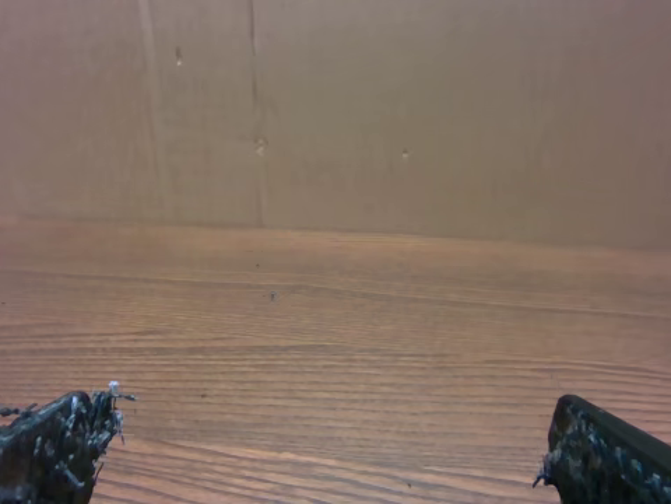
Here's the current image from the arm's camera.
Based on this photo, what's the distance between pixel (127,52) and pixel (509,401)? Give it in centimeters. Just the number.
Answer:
58.7
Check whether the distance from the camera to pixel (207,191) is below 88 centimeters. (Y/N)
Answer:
Y
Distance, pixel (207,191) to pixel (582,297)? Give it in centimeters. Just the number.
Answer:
48.8
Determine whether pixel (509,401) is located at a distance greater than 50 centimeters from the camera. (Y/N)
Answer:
N
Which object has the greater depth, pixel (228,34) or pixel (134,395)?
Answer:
pixel (228,34)
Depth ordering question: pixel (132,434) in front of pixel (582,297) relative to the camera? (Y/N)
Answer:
Y
